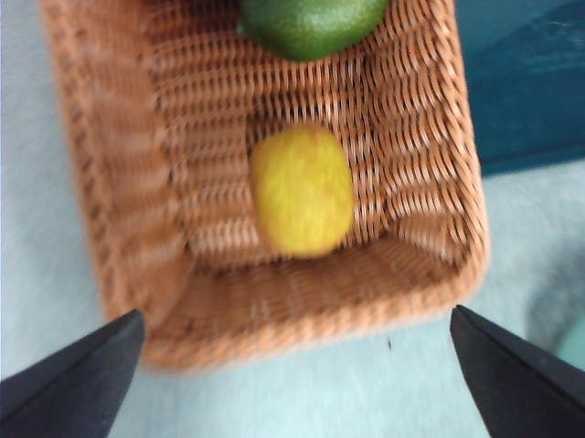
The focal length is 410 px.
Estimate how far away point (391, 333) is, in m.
0.282
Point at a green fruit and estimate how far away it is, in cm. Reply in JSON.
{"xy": [313, 22], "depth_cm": 21.5}
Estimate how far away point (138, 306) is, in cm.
20.0
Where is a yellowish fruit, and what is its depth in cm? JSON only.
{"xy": [302, 191], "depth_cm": 21.3}
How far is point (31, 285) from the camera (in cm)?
24.8
